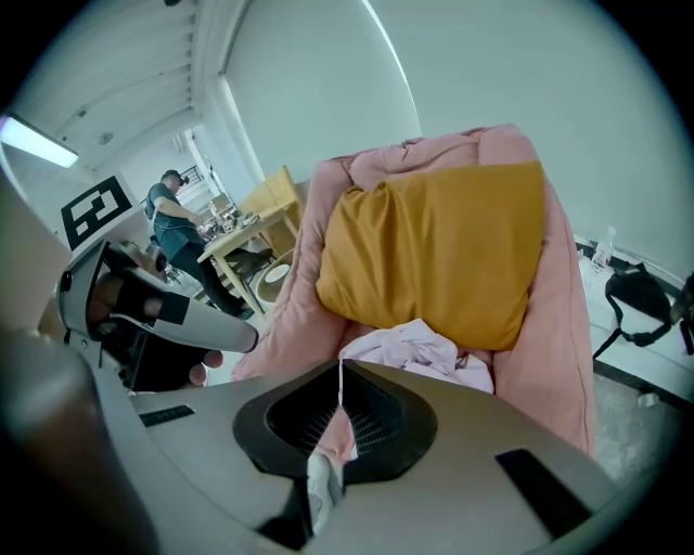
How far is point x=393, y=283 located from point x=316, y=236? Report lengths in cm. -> 26.4
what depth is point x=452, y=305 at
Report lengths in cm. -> 25.0
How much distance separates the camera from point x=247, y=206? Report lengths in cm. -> 193.7
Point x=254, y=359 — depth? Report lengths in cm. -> 28.3
